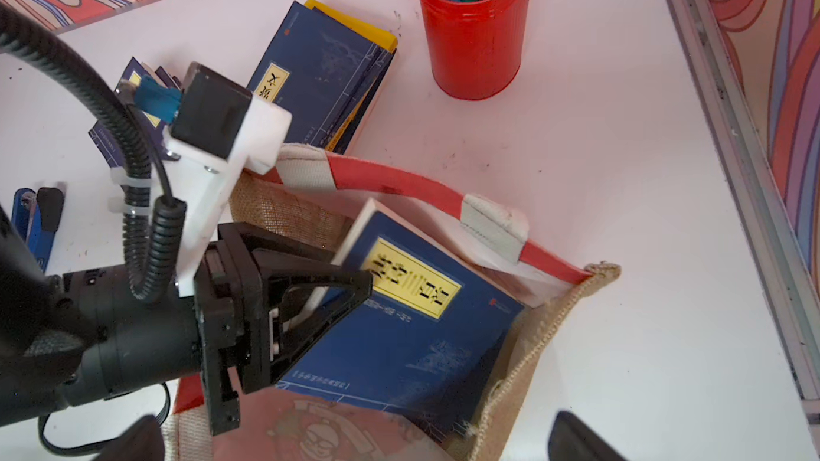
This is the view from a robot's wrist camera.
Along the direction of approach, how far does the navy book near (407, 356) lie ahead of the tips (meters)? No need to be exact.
That'd be 0.17 meters.
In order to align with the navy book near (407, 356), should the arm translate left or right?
Right, as far as I can tell.
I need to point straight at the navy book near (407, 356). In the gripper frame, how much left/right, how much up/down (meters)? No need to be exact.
It's 0.04 meters right and 0.15 meters down.
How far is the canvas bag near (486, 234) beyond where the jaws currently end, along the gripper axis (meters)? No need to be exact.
0.15 meters more.
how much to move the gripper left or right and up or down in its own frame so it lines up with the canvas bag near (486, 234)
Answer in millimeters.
Go 77 millimeters right and 34 millimeters down.
